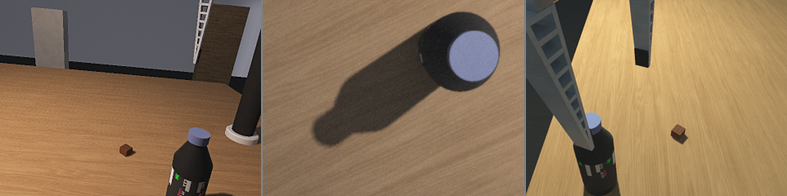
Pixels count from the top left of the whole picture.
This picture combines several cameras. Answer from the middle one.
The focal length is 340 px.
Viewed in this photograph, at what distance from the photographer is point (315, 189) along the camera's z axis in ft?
1.29

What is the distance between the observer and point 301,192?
0.39m

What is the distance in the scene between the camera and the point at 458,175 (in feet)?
1.26

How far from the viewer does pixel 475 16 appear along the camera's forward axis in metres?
0.24

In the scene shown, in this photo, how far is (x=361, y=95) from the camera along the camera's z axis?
37.2 centimetres
